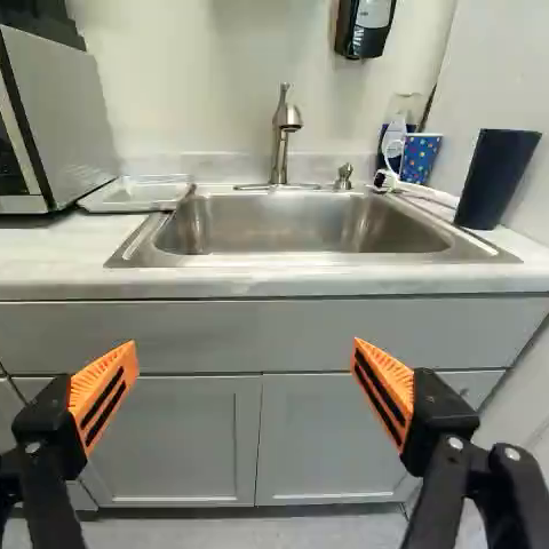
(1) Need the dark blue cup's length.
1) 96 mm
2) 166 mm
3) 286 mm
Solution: 2
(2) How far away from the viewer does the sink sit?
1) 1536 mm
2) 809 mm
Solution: 2
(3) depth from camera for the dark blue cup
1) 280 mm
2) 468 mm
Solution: 2
